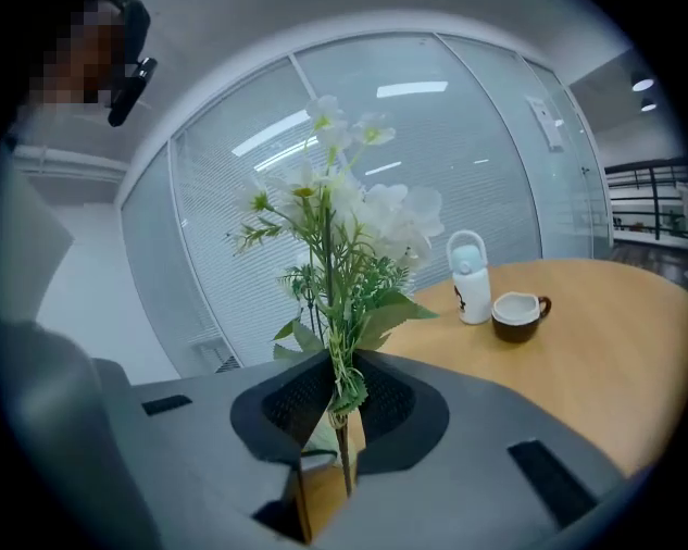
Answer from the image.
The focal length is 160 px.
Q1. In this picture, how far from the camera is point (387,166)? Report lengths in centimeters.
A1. 65.9 centimeters

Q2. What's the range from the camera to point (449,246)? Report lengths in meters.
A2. 0.346 meters

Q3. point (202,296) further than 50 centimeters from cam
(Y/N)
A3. Y

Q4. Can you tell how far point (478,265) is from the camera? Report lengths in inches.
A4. 11.4 inches

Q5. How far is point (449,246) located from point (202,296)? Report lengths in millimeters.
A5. 1297 millimeters

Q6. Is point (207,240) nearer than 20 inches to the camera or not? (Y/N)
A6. N

